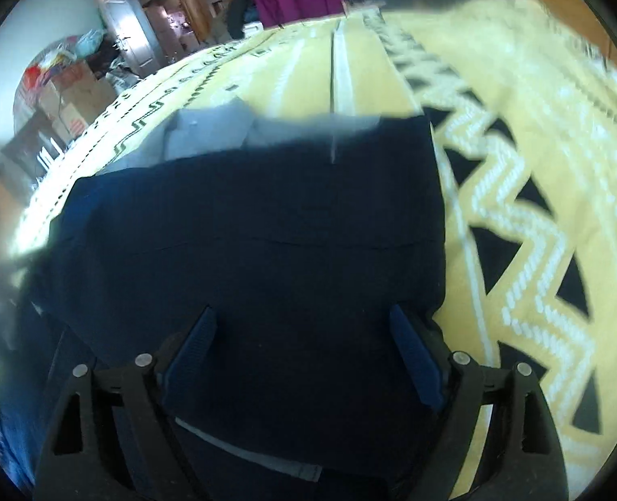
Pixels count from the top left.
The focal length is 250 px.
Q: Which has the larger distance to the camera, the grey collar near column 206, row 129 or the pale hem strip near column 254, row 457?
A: grey collar
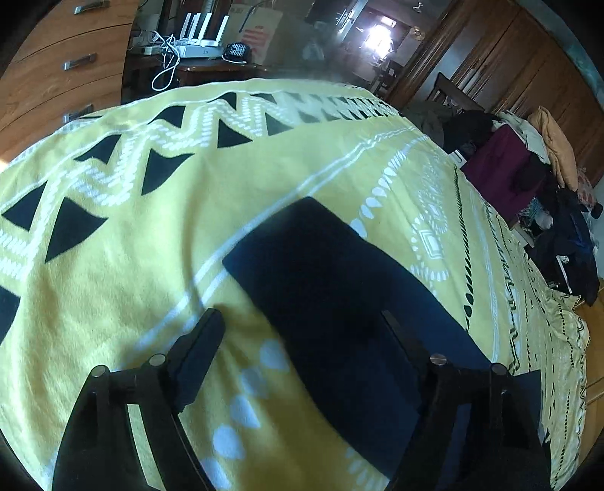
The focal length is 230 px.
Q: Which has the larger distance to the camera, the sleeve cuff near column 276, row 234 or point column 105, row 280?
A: sleeve cuff near column 276, row 234
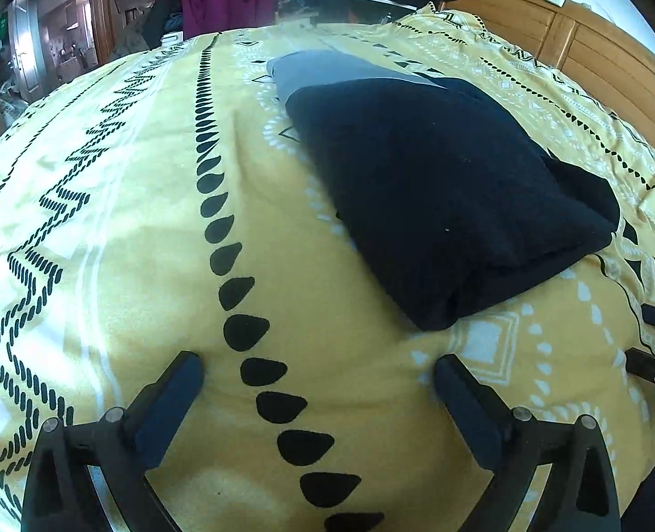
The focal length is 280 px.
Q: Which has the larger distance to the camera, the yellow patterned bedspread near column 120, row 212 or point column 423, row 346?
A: yellow patterned bedspread near column 120, row 212
